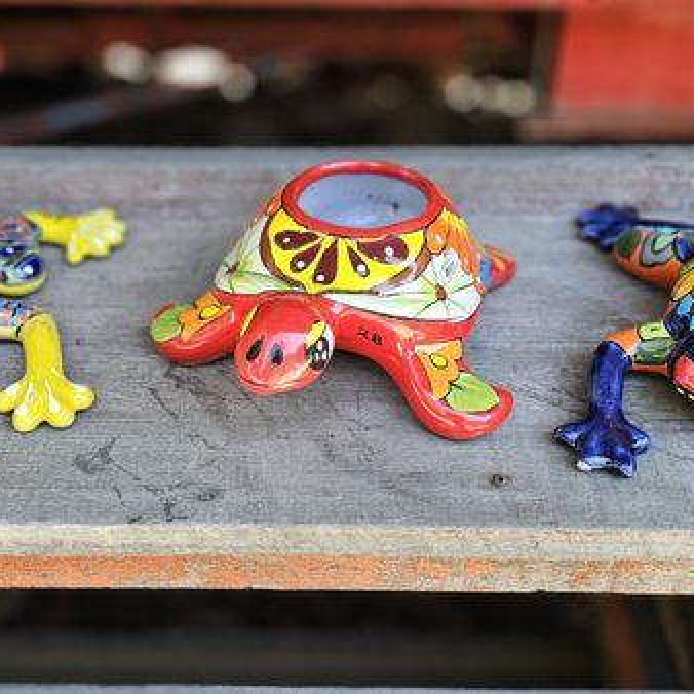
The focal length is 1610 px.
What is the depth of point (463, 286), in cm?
83.6
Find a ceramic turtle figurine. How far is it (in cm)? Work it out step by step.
Pixel: (352, 294)
Edges: (163, 306), (479, 306)
Size in the image = 479 - 163 = 316 px
True size ≈ 16.1 cm
Depth = focal length * true size / size in the image = 1610 * 16.1 / 316 = 82.0 cm
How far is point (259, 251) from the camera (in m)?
0.833
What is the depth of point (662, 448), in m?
0.812
